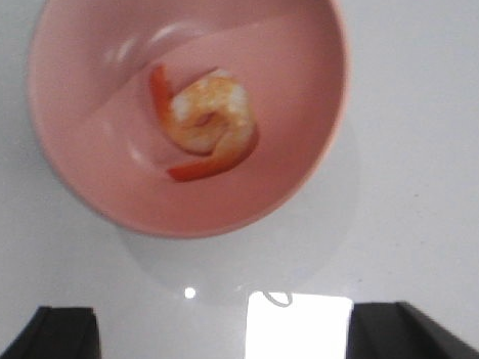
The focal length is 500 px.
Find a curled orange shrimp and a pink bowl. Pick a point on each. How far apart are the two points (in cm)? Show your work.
Curled orange shrimp: at (208, 120), depth ≈ 26.1 cm
Pink bowl: at (269, 28), depth ≈ 25.1 cm
Difference across the image ≈ 5.3 cm
Depth difference = 26.1 − 25.1 = 1.0 cm
Total distance = √(difference across the image² + depth difference²) = √(5.3² + 1.0²) = 5.4 cm
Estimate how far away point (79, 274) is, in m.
0.28
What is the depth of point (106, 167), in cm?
24.7
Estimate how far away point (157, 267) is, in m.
0.28
